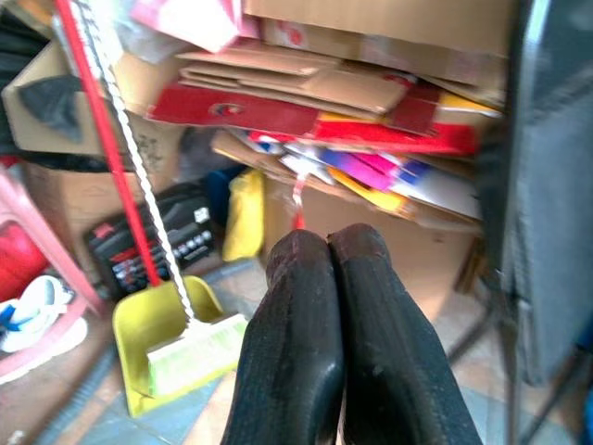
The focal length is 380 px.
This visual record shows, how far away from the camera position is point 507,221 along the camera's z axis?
42.3cm

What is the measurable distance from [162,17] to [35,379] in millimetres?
845

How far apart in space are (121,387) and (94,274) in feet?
0.972

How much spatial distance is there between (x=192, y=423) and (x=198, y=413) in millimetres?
21

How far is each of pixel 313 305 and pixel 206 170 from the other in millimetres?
981

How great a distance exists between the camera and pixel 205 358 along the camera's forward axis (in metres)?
0.840

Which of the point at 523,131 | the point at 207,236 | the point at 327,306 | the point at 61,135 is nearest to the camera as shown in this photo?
the point at 327,306

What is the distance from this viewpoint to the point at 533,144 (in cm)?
43.0

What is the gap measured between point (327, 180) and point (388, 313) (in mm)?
548

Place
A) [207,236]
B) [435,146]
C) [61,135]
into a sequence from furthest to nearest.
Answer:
[207,236] > [61,135] > [435,146]

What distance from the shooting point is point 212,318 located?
921 millimetres

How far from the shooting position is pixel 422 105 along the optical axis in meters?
0.567

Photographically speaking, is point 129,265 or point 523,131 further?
point 129,265

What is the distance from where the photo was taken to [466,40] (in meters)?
0.501

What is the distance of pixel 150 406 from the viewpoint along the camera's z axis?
0.822 m

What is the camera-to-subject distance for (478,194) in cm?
44.3

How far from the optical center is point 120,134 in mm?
742

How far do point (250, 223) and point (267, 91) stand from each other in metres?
0.439

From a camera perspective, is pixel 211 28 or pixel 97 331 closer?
pixel 211 28

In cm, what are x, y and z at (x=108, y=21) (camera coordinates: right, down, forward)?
(-37.4, -38.8, 75.1)

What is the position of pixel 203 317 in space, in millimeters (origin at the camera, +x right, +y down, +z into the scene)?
(-229, 251, 927)

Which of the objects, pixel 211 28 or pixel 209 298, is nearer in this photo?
pixel 211 28

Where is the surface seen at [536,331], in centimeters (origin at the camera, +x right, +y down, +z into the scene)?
(32.0, 15.4, 49.5)
